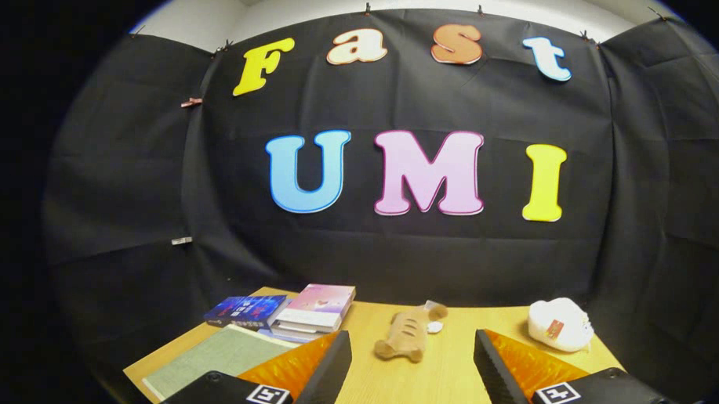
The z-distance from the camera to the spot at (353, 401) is 0.347 m.
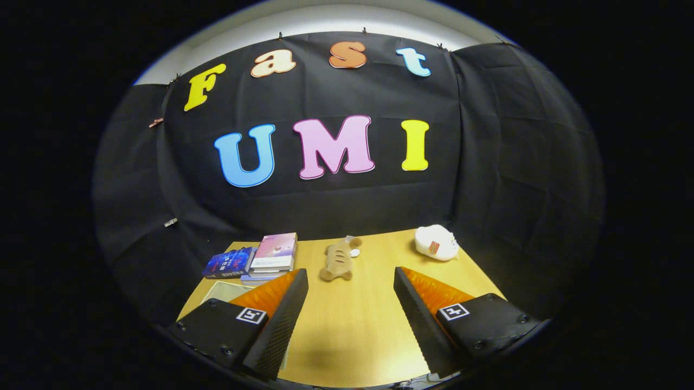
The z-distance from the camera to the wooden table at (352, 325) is 0.370 m.
